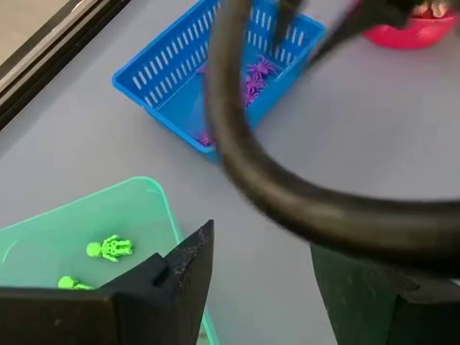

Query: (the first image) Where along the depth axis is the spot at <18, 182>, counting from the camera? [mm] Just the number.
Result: 287
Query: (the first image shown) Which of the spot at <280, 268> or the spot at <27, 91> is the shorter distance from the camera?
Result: spot at <280, 268>
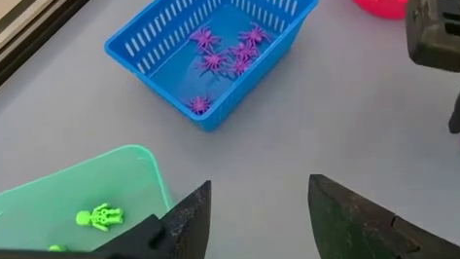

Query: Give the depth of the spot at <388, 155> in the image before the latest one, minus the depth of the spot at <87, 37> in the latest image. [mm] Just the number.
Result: -63
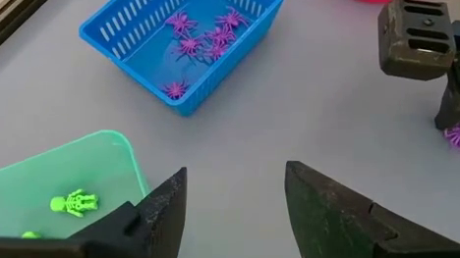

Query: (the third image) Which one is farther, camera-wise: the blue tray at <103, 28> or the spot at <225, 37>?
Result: spot at <225, 37>
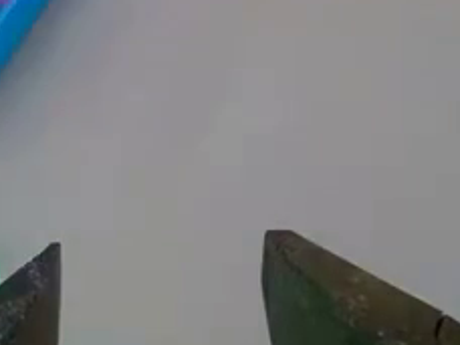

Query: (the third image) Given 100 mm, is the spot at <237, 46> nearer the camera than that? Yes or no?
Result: No.
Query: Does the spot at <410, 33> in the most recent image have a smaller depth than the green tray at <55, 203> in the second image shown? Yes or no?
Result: No.
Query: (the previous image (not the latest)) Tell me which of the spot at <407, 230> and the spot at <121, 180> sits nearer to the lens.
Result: spot at <407, 230>
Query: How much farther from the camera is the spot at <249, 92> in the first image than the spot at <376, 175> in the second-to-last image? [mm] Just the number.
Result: 41
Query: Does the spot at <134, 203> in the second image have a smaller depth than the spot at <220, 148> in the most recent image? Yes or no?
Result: Yes.
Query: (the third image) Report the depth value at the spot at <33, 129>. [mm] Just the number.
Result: 270
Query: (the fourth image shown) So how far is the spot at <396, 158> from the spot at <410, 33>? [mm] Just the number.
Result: 82
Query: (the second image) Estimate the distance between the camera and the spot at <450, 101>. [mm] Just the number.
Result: 281
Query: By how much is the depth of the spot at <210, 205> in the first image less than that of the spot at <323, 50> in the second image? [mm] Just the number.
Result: 47
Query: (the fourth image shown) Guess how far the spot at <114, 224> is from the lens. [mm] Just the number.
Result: 322
